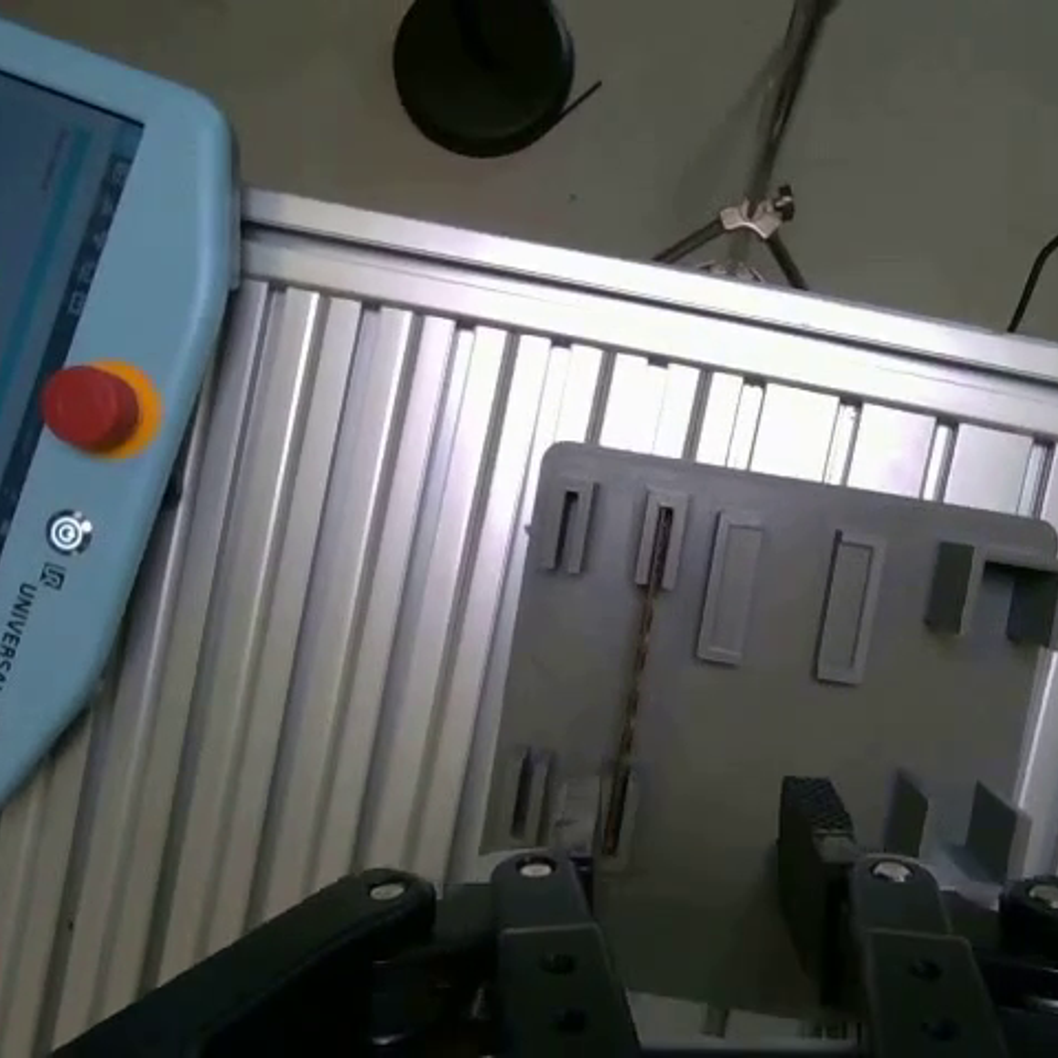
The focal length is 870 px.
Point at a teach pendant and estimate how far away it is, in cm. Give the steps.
Pixel: (25, 375)
Endpoints: (77, 47), (77, 717)
Apparent size = 717 − 47 = 670 px
Actual size ≈ 25.2 cm
Depth = focal length × actual size ÷ apparent size = 870 × 25.2 ÷ 670 = 32.7 cm
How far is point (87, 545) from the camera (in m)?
0.326
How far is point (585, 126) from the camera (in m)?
1.136
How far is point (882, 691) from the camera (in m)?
0.344
